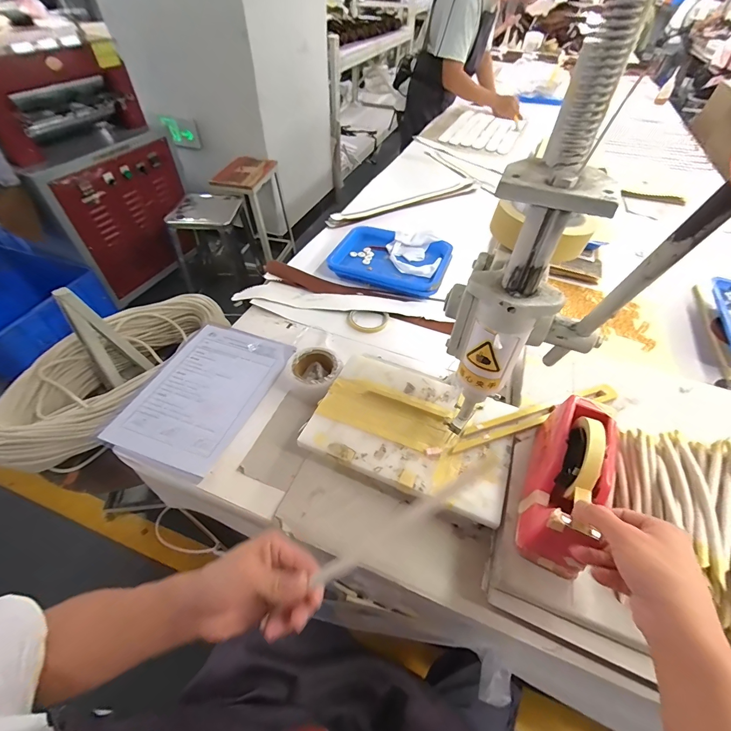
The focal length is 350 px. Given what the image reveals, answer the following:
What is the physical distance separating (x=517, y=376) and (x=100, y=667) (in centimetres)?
67.4

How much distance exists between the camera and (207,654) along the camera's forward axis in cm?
54.1

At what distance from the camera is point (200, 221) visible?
4.601ft

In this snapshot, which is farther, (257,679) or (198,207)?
(198,207)

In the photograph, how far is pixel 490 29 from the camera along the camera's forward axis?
1475mm

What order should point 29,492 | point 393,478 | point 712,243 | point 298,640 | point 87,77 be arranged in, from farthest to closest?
1. point 87,77
2. point 29,492
3. point 712,243
4. point 298,640
5. point 393,478

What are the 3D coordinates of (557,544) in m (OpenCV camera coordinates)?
(0.205, 0.190, 0.376)

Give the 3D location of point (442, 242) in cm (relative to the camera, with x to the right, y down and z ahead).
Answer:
(19.8, -31.3, 90.2)

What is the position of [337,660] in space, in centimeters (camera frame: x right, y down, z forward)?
(-4.3, 45.8, 54.8)

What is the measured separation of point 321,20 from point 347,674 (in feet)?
8.14

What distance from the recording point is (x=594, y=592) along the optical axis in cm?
39.6

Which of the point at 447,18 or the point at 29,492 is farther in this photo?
the point at 447,18

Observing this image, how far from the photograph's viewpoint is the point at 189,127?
1.64 m

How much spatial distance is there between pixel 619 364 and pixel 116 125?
6.083ft

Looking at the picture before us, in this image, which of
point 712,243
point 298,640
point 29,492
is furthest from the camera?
point 29,492

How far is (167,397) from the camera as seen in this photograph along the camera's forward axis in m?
0.62

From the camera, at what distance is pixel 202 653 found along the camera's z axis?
1.776 feet

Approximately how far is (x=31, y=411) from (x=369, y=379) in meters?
0.86

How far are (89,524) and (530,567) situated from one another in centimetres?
133.4

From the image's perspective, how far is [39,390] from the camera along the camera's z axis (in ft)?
2.81

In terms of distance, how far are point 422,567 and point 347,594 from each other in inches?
7.76

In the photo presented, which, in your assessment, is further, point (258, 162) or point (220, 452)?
point (258, 162)

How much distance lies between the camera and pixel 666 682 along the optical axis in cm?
26.2
